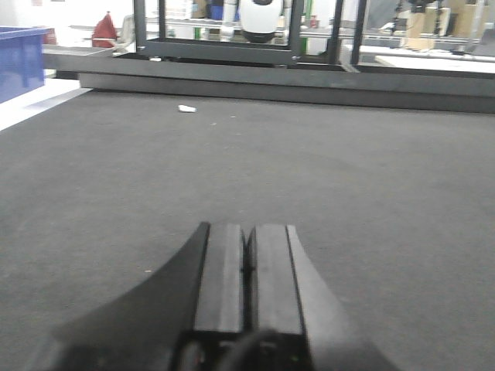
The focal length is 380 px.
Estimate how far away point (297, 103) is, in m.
0.970
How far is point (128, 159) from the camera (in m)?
0.568
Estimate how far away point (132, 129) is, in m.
0.711
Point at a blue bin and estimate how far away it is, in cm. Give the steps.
Position in the image: (19, 62)
Edge pixels: (23, 28), (23, 93)
Apparent size = 93 − 28 = 65 px
True size ≈ 15.5 cm
Depth = focal length × true size / apparent size = 380 × 15.5 / 65 = 90.6 cm
